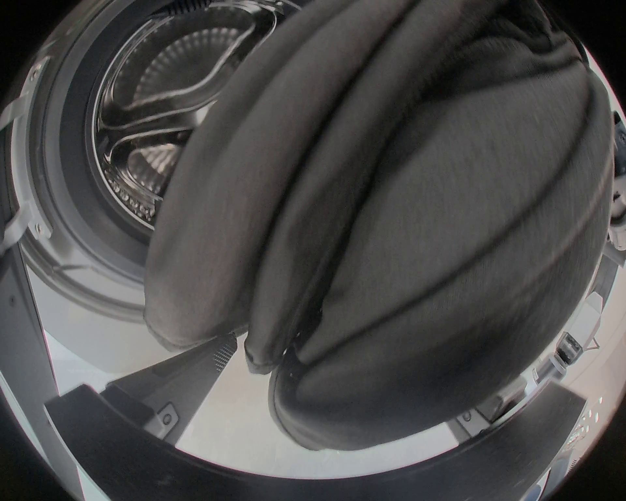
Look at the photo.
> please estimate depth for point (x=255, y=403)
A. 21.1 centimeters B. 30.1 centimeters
B.
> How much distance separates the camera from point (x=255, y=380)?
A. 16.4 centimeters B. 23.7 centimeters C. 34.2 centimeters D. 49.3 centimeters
C.
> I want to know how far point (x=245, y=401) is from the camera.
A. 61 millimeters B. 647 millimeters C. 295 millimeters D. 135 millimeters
C.
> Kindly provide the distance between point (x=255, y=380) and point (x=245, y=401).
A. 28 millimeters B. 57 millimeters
B.
